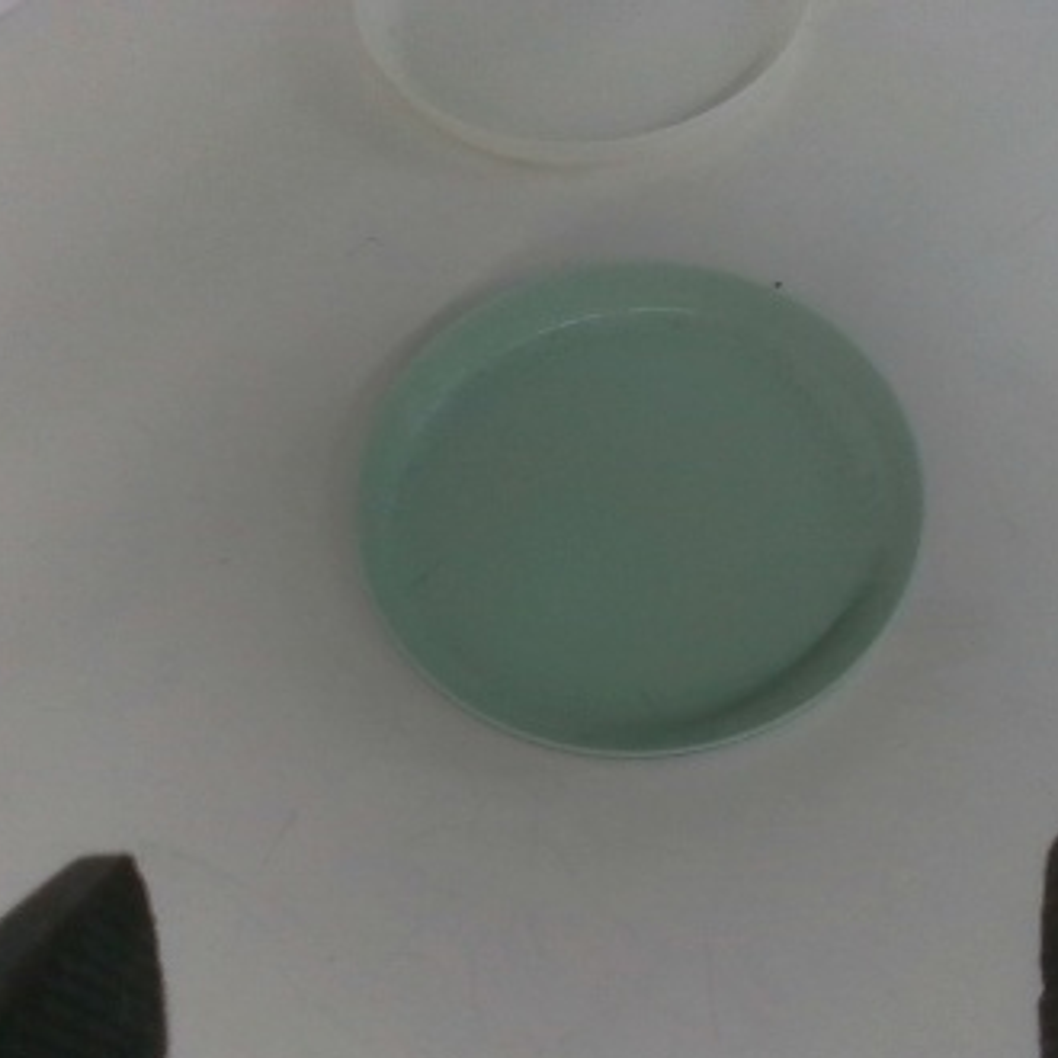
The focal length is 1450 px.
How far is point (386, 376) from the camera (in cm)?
54.9
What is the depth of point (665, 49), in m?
0.628
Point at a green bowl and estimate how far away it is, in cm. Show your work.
Position in the image: (636, 508)
Edge pixels: (357, 508), (921, 508)
Size in pixels = 921 - 357 = 564 px
True size ≈ 19.2 cm
Depth = focal length × true size / size in pixels = 1450 × 19.2 / 564 = 49.4 cm
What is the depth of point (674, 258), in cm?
56.8
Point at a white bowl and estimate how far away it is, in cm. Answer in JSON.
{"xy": [572, 72], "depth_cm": 62.6}
